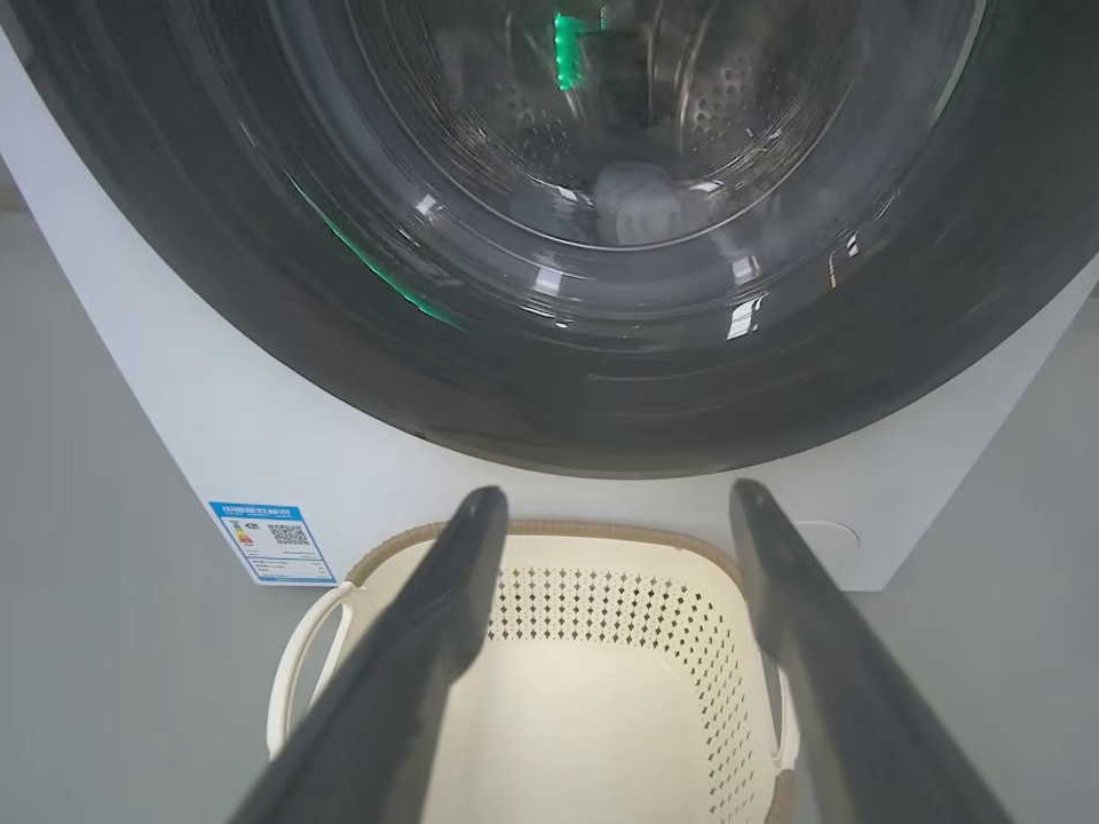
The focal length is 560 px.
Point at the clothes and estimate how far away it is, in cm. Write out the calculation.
Position in the image: (634, 205)
Endpoints: (597, 208), (677, 196)
Size in the image = sqrt((677 - 597)^2 + (208 - 196)^2) = 81 px
True size: about 4.4 cm
Distance from the camera = focal length * true size / size in the image = 560 * 4.4 / 81 = 30.4 cm
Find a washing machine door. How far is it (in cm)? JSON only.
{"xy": [245, 287], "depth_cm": 26.2}
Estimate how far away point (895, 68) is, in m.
0.246
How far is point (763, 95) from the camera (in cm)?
27.7
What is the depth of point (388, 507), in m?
0.409
